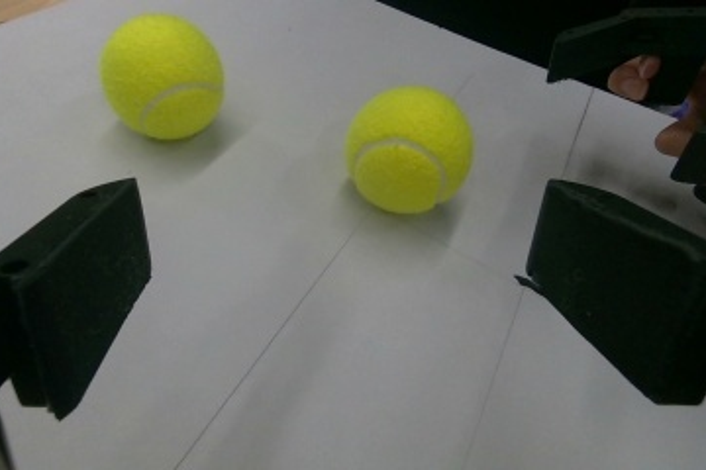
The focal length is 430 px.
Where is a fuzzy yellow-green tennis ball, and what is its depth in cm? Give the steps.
Pixel: (159, 57)
Opposite edges: (100, 76), (222, 76)
Apparent size = 222 − 100 = 122 px
True size ≈ 6.2 cm
Distance from the camera = focal length × true size / apparent size = 430 × 6.2 / 122 = 21.9 cm
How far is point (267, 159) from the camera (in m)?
0.260
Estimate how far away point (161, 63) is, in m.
0.210
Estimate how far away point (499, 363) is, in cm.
19.7
